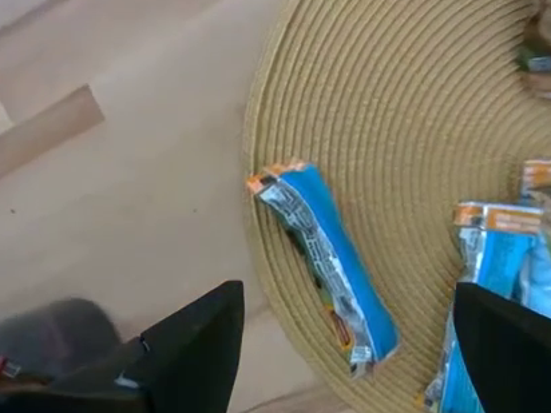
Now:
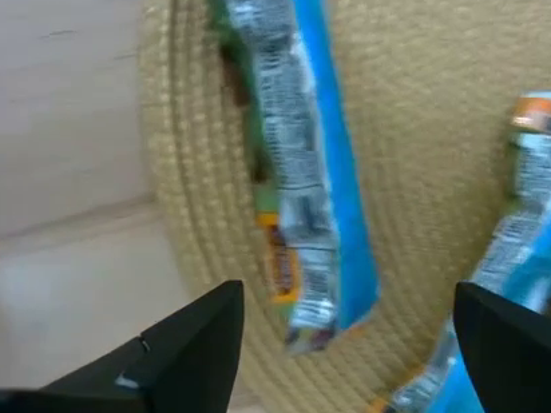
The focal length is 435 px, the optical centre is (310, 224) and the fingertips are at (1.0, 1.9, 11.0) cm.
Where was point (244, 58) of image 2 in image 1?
[297, 234]
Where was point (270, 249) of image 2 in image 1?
[333, 322]
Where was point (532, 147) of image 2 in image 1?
[465, 238]
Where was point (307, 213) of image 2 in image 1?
[345, 303]
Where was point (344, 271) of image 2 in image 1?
[370, 329]
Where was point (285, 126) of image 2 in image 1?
[323, 265]
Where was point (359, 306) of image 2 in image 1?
[385, 344]
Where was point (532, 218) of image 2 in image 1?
[470, 279]
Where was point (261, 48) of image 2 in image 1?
[304, 230]
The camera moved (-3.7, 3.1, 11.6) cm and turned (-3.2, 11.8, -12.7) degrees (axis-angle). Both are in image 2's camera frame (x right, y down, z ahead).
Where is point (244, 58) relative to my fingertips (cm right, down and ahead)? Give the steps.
Same point in image 1: (297, 234)
Lens distortion: small
Without the rotation = (297, 234) rotated by (3.2, -11.8, 12.7) degrees = (207, 196)
Parallax in y = 196 - 58 = 138 px
Pixels from centre = 196 - 224 = -28 px
Depth = (focal length × move down - pixels from centre × move ahead) / parallax = (435 × 3.1 - (-28) × 11.6) / 138 = (1348.5 - (-324.8)) / 138 = 1673.3 / 138 = 12.1 cm
Right of the camera = (x - centre x) × depth / focal length = (244 - 310) × 12.1 / 435 = -1.8 cm
Down from the camera = (y - centre y) × depth / focal length = (58 - 224) × 12.1 / 435 = -4.6 cm
Offset = (right, down, depth) - fingertips = (-1.8, -4.6, 12.1) - (1.0, 1.9, 11.0) = (-2.8, -6.5, 1.1) cm
Is that point where the fingertips would close? no
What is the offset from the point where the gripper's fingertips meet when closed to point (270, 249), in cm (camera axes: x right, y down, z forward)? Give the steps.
Same point in image 1: (333, 322)
Lens distortion: small
Without the rotation = (333, 322) rotated by (3.2, -11.8, 12.7) degrees = (224, 291)
Parallax in x = 224 - 270 = -46 px
Pixels from centre = 224 - 310 = -86 px
Depth = (focal length × move right - pixels from centre × move ahead) / parallax = (435 × (-3.7) - (-86) × 11.6) / (-46) = (-1609.5 - (-997.6)) / (-46) = -611.9 / (-46) = 13.3 cm
Right of the camera = (x - centre x) × depth / focal length = (270 - 310) × 13.3 / 435 = -1.2 cm
Down from the camera = (y - centre y) × depth / focal length = (249 - 224) × 13.3 / 435 = 0.8 cm
Offset = (right, down, depth) - fingertips = (-1.2, 0.8, 13.3) - (1.0, 1.9, 11.0) = (-2.2, -1.1, 2.3) cm
Is that point where the fingertips would close? no
